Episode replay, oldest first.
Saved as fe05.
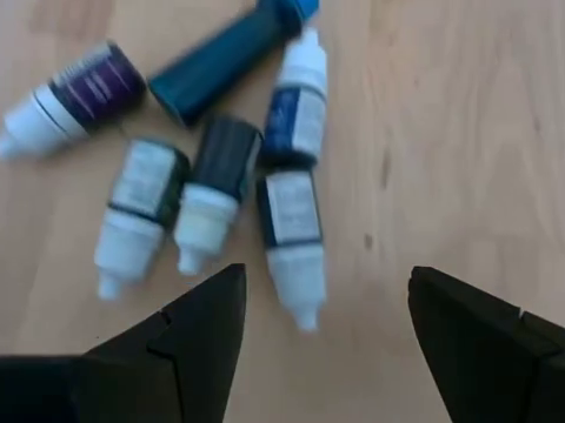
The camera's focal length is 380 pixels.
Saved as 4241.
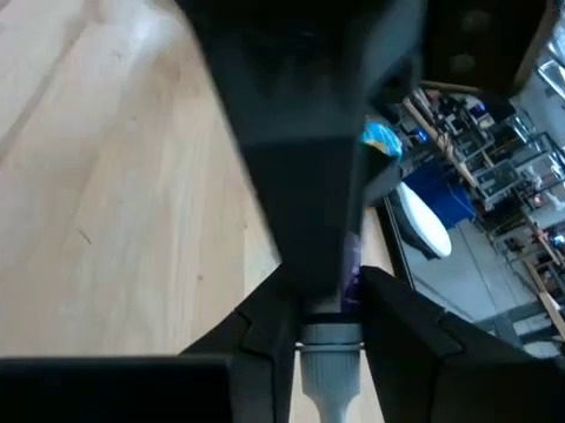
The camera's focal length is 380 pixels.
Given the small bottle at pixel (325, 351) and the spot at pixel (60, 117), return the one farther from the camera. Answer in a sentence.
Given the small bottle at pixel (325, 351) and the spot at pixel (60, 117), the farther one from the lens is the spot at pixel (60, 117).
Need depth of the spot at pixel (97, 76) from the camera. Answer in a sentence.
Measured from the camera, the spot at pixel (97, 76) is 0.318 m away.
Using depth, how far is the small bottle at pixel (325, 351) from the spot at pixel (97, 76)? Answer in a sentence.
Taking depth into account, the small bottle at pixel (325, 351) and the spot at pixel (97, 76) are 0.316 m apart.
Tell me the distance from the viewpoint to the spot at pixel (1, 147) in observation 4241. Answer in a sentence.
From the lens, the spot at pixel (1, 147) in observation 4241 is about 0.228 m away.
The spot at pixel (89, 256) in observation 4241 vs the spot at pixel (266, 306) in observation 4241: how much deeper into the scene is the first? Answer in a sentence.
Depth-wise, the spot at pixel (89, 256) in observation 4241 exceeds the spot at pixel (266, 306) in observation 4241 by 0.158 m.
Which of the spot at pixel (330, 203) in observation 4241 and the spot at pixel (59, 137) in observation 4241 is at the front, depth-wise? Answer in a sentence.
Of the spot at pixel (330, 203) in observation 4241 and the spot at pixel (59, 137) in observation 4241, the lower depth value goes to the spot at pixel (330, 203) in observation 4241.
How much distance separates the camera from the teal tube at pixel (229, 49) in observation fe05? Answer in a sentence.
The camera's distance to the teal tube at pixel (229, 49) in observation fe05 comes out to 0.128 m.
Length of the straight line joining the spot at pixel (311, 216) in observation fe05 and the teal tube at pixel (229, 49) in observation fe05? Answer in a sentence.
The estimated distance from the teal tube at pixel (229, 49) in observation fe05 to the spot at pixel (311, 216) in observation fe05 is 0.063 m.
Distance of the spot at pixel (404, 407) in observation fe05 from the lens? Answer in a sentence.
The range from the camera to the spot at pixel (404, 407) in observation fe05 is 0.124 m.
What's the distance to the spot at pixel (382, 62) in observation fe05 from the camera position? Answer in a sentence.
The camera sees the spot at pixel (382, 62) in observation fe05 at a depth of 0.147 m.
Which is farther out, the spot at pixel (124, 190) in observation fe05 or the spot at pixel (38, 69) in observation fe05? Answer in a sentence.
Of the spot at pixel (124, 190) in observation fe05 and the spot at pixel (38, 69) in observation fe05, the camera is farther from the spot at pixel (38, 69) in observation fe05.
